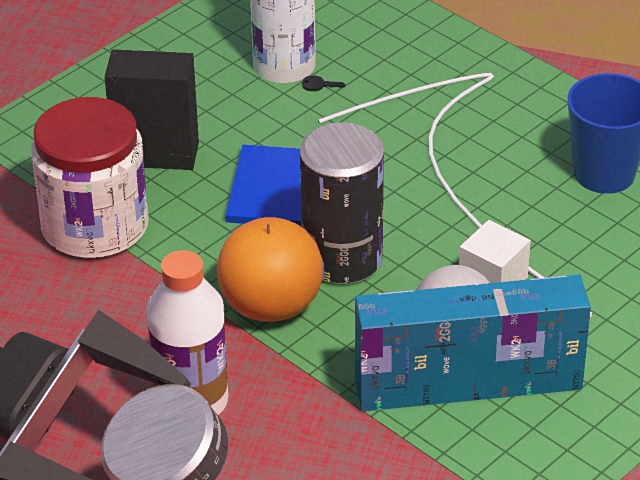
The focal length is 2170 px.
**Question:** Guess how far the jar located at <89, 177> is from the lens.
1. 1.72 m 2. 0.95 m
**Answer:** 1.

**Question:** Of the key located at <319, 83> and the surface at <166, 303>, which sits deeper in the scene?
1. the surface at <166, 303> 2. the key located at <319, 83>
**Answer:** 2.

**Question:** Depth to the box located at <158, 103>, please.
1. 6.49 m 2. 1.82 m 3. 12.25 m 4. 3.44 m
**Answer:** 2.

**Question:** The jar located at <89, 177> and the box located at <158, 103>: distance?
1. 0.21 m 2. 0.33 m 3. 0.13 m
**Answer:** 3.

**Question:** How far from the camera would you say the surface at <429, 97> is?
1. 1.94 m 2. 0.97 m
**Answer:** 1.

**Question:** Estimate depth: the surface at <532, 70>.
1. 0.64 m 2. 1.97 m 3. 1.12 m 4. 3.45 m
**Answer:** 2.

**Question:** Of the surface at <261, 361> and the surface at <148, 29>, which is a longer way from the camera?
1. the surface at <148, 29> 2. the surface at <261, 361>
**Answer:** 1.

